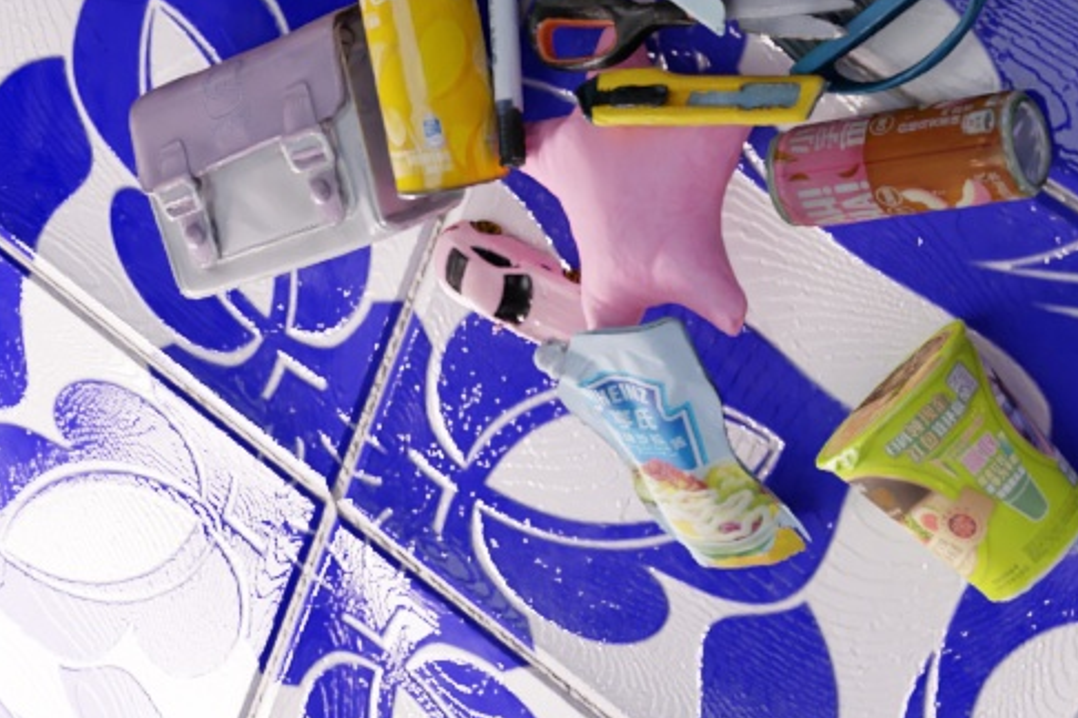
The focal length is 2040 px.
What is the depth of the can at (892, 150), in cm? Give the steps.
Endpoints: (768, 183), (1050, 137)
Real size ~ 15.3 cm
Size in pixels = sqrt((1050 - 768)**2 + (183 - 137)**2) = 286 px
Distance = focal length * real size / size in pixels = 2040 * 15.3 / 286 = 109.1 cm
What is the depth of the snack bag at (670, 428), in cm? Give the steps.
Endpoints: (600, 330), (742, 569)
Real size ~ 16.2 cm
Size in pixels = sqrt((742 - 600)**2 + (569 - 330)**2) = 278 px
Distance = focal length * real size / size in pixels = 2040 * 16.2 / 278 = 118.9 cm
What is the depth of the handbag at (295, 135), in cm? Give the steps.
Endpoints: (131, 110), (460, 196)
Real size ~ 21.6 cm
Size in pixels = sqrt((460 - 131)**2 + (196 - 110)**2) = 340 px
Distance = focal length * real size / size in pixels = 2040 * 21.6 / 340 = 129.6 cm
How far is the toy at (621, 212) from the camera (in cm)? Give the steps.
Endpoints: (526, 134), (749, 134)
Real size ~ 12.7 cm
Size in pixels = 749 - 526 = 223 px
Distance = focal length * real size / size in pixels = 2040 * 12.7 / 223 = 116.2 cm
